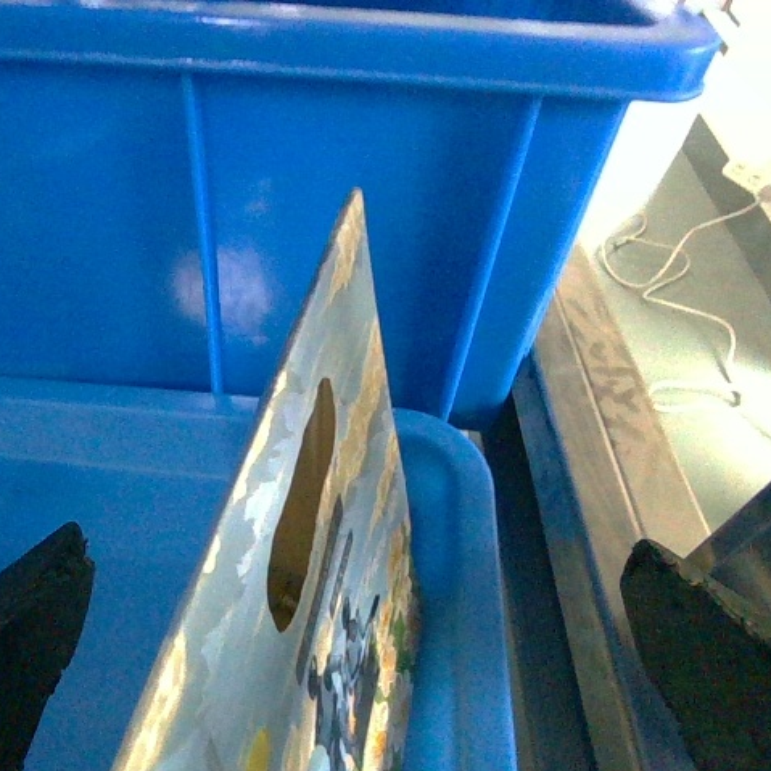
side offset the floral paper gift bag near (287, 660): Left: 1.1 centimeters
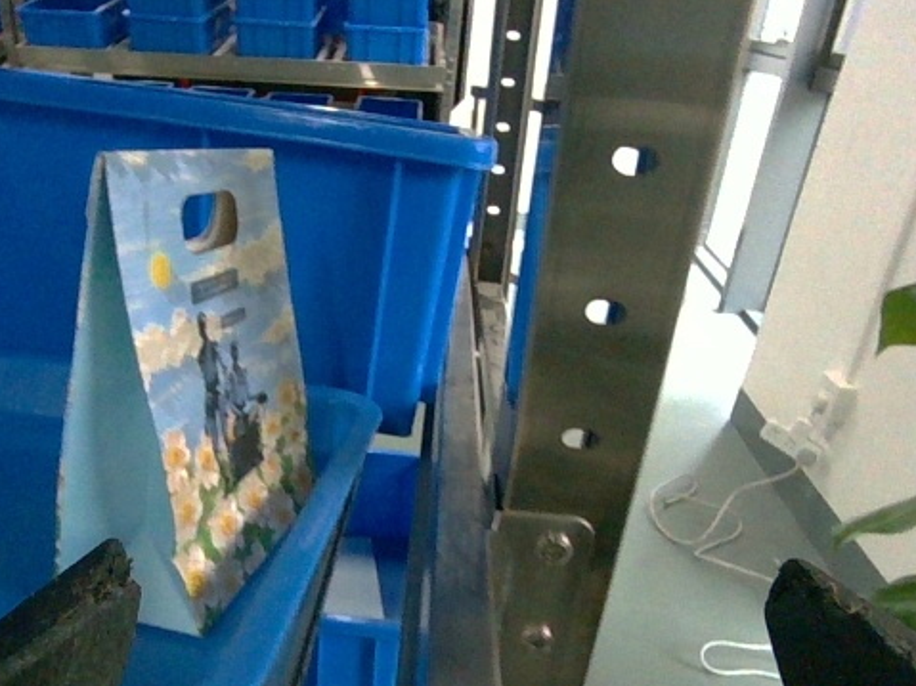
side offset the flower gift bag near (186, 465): Left: 7.5 centimeters
